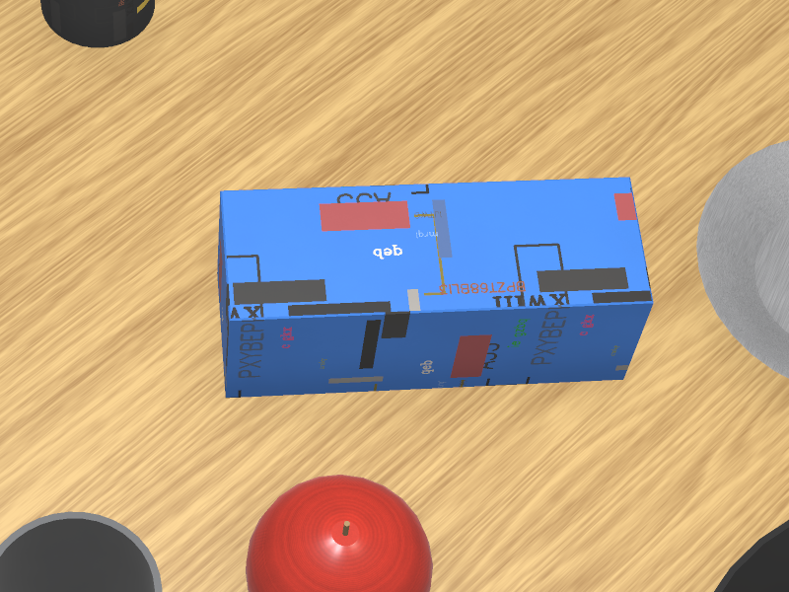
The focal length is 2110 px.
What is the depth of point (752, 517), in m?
1.017
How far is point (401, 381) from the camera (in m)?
1.026
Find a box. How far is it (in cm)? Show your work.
Location: (429, 285)
Endpoints: (219, 294), (647, 275)
Apparent size = √((647 − 219)² + (294 − 275)²) = 428 px
True size ≈ 20.2 cm
Distance from the camera = focal length × true size / apparent size = 2110 × 20.2 / 428 = 99.6 cm
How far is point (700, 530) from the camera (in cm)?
101.1
